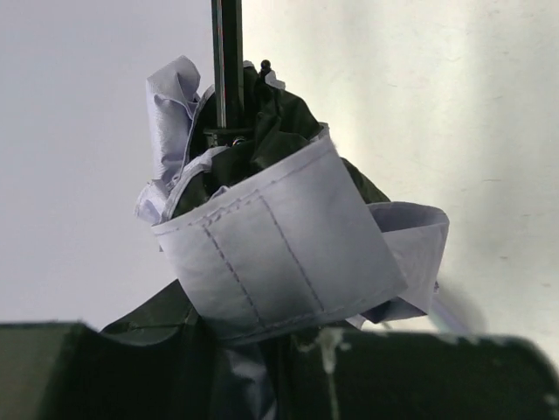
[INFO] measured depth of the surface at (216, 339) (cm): 7.0
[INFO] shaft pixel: (226, 61)
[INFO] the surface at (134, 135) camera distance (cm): 56.7
